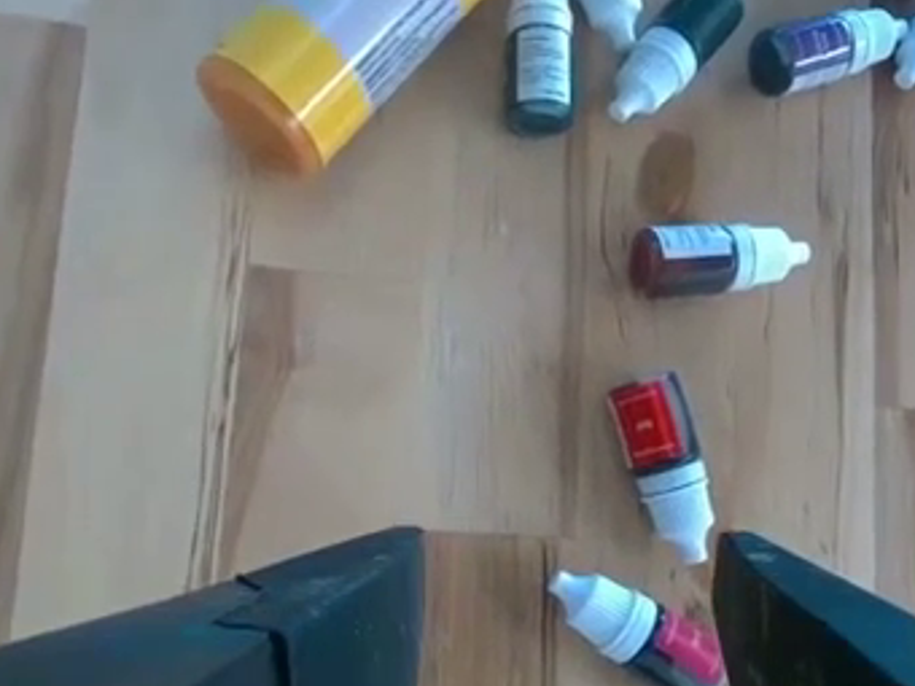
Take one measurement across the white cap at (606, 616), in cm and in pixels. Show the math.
True size ≈ 2.6 cm
Opposite edges: (551, 589), (647, 637)
Size in the image = √((647 - 551)² + (637 - 589)²) = 107 px
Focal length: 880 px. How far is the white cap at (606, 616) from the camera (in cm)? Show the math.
Depth = focal length × true size / size in the image = 880 × 2.6 / 107 = 21.4 cm
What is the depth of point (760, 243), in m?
0.233
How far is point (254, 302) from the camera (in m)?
0.219
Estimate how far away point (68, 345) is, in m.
0.208
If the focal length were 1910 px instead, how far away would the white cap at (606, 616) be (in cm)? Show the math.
Depth = focal length × true size / size in the image = 1910 × 2.6 / 107 = 46.4 cm
